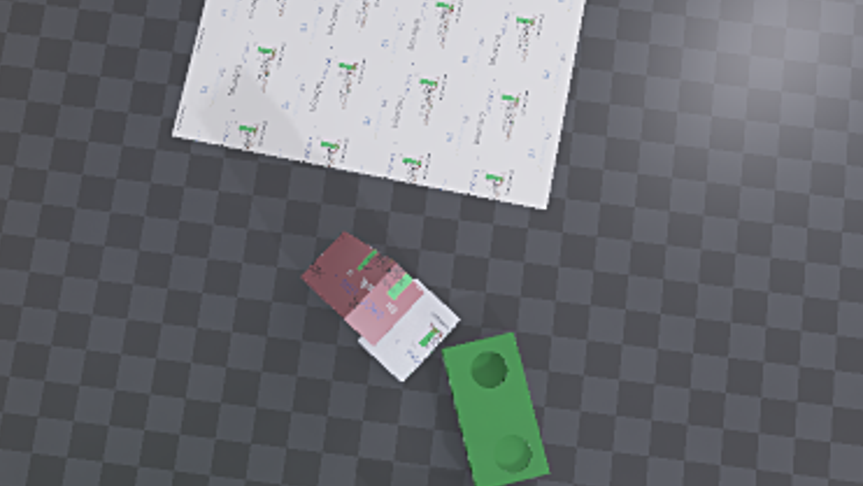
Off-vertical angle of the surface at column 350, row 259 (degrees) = 34
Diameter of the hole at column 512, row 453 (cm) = 2.7
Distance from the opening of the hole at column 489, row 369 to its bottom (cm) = 1.0
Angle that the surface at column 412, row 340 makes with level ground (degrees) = 1
